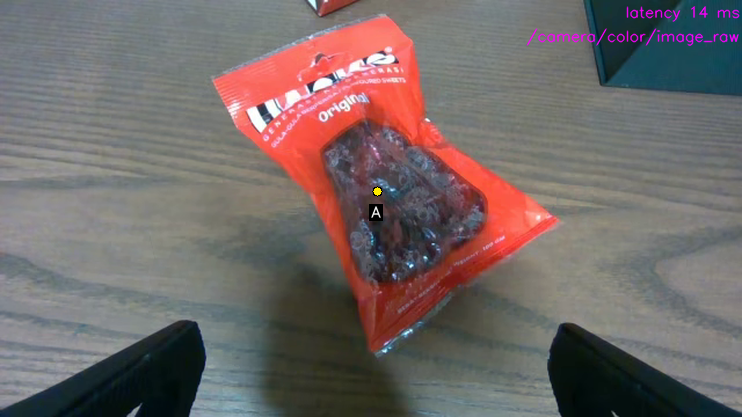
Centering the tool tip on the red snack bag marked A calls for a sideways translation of 2 millimeters to the right.
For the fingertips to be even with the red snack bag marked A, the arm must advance 94 millimeters.
